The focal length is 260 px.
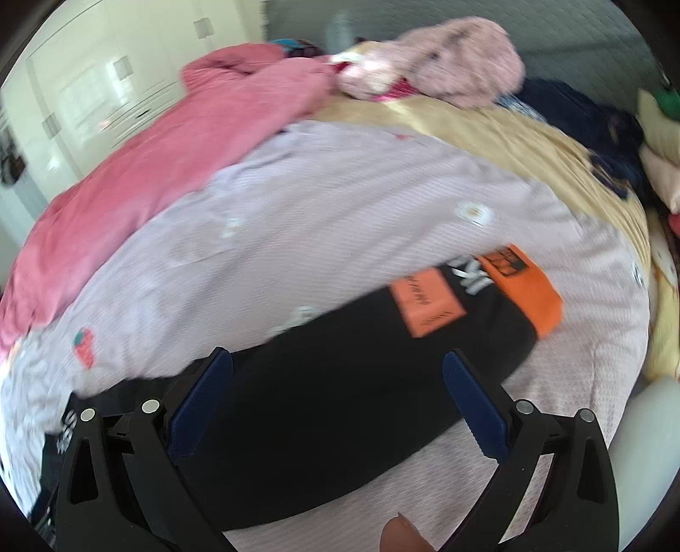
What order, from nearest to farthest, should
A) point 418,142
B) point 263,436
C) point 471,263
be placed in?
point 263,436, point 471,263, point 418,142

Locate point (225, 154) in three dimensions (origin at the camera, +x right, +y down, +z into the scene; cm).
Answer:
(-17.9, -20.1, 35.6)

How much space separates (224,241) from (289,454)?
0.231 metres

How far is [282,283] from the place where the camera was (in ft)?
0.748

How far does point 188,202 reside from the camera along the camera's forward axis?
1.096ft

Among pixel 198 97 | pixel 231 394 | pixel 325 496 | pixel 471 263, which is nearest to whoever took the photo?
pixel 325 496

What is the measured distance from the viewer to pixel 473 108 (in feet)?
1.490

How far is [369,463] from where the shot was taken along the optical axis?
130 mm

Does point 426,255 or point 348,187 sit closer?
point 426,255

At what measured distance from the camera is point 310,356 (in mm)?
178

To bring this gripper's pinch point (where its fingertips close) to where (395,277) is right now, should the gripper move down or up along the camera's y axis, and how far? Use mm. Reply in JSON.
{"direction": "up", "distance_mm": 38}

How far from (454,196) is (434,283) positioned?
112mm

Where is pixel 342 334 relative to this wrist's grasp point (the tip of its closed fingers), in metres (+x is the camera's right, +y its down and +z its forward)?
(0.002, 0.003, 0.056)

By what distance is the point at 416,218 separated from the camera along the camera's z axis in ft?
0.782

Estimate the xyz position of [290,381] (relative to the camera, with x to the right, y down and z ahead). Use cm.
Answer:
(-3.3, 7.0, 16.8)

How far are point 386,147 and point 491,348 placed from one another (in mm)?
294

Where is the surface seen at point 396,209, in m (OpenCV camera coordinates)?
(0.059, -0.069, 0.248)

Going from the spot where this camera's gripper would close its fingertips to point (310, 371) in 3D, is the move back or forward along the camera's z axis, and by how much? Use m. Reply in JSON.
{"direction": "forward", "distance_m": 0.042}

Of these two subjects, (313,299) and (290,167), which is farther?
(290,167)

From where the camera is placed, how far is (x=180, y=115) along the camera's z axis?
0.445 metres

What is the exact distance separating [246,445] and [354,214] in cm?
22.2

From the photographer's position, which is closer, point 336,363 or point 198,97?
point 336,363

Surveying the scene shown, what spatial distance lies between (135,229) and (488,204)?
0.469 m

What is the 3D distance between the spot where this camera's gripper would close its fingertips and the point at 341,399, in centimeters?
5.0

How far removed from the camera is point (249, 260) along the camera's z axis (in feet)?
0.820

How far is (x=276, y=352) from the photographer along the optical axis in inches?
7.21

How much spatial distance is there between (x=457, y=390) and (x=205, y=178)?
0.413 meters
